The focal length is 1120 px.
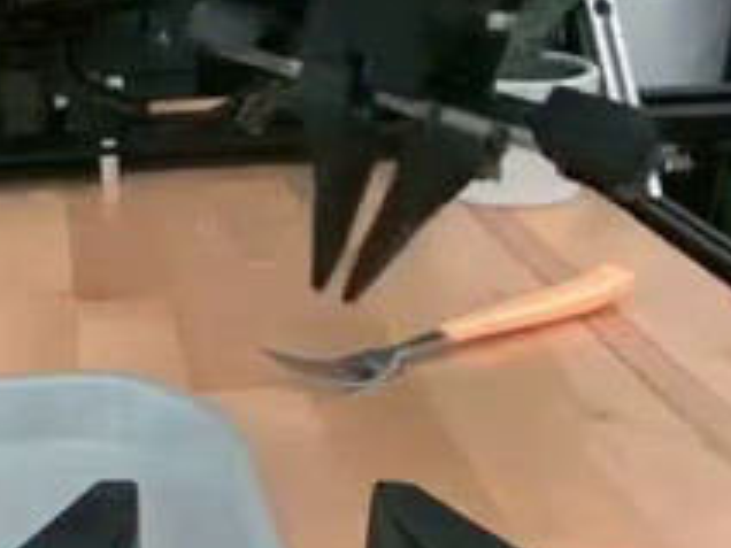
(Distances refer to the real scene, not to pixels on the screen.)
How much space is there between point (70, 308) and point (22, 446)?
140 millimetres

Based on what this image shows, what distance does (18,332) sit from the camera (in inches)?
20.45

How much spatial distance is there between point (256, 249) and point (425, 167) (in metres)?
0.217

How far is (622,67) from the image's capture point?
30.55 inches

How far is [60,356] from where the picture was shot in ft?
1.638

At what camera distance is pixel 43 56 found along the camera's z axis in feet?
2.312

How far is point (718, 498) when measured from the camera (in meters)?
0.436

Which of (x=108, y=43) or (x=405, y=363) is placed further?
(x=108, y=43)

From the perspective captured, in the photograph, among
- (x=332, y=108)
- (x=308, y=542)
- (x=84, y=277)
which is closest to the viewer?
(x=308, y=542)

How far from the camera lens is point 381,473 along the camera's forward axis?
43.1cm

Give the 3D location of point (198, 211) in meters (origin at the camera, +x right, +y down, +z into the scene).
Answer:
(-0.105, -0.038, 0.687)

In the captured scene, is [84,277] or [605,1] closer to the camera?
[84,277]

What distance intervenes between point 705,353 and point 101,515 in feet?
1.597

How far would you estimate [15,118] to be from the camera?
2.334ft

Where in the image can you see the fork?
[467,329]

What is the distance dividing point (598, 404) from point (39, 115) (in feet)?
1.358

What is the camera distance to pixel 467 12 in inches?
15.26

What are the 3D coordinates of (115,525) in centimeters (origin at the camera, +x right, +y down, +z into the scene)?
(-2.1, 2.1, 9.1)
